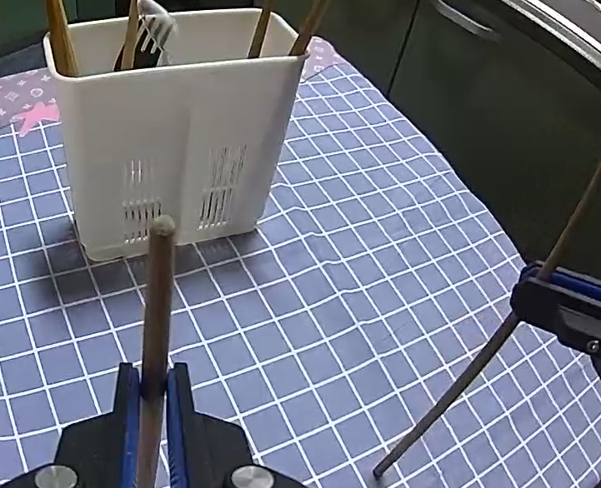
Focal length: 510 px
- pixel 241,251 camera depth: 37.9 cm.
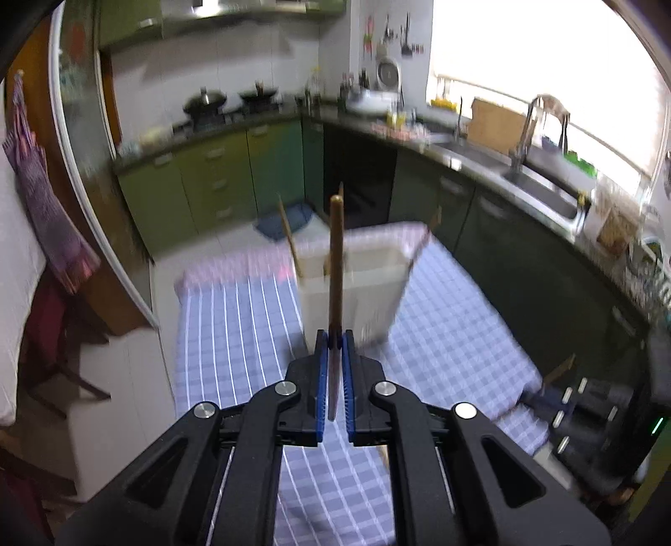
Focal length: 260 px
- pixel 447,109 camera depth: 118.8 cm.
